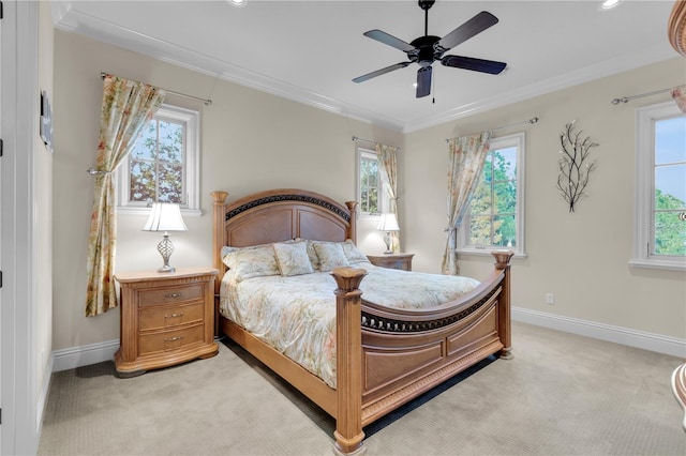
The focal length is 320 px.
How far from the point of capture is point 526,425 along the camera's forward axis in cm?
189

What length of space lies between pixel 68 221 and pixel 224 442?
7.30ft

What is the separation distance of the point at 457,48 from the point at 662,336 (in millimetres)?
3412

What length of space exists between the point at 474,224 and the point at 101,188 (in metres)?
4.40

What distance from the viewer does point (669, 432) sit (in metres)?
1.82

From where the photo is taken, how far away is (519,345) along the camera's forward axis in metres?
3.19

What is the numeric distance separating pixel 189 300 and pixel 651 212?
4.49m

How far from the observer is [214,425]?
1891 mm

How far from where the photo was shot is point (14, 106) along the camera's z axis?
154 cm

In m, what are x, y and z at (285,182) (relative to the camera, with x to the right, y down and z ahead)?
(-0.73, -0.58, 4.02)

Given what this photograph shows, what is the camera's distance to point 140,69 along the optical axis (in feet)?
9.82

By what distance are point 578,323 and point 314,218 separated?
330 cm

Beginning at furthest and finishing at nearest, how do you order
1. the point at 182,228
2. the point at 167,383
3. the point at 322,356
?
the point at 182,228, the point at 167,383, the point at 322,356

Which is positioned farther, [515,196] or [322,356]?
[515,196]

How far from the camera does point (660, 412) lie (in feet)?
6.61

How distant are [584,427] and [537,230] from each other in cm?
252

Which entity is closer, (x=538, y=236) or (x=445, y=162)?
(x=538, y=236)

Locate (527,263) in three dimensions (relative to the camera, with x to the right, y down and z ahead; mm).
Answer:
(2329, 452, 3977)

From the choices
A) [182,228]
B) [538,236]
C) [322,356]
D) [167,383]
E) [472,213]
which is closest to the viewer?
[322,356]

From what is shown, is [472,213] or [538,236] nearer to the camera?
[538,236]

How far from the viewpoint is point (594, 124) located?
346 cm

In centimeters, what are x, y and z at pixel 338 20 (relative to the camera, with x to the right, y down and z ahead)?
(-4, -176, 268)

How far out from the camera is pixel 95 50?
9.08 feet
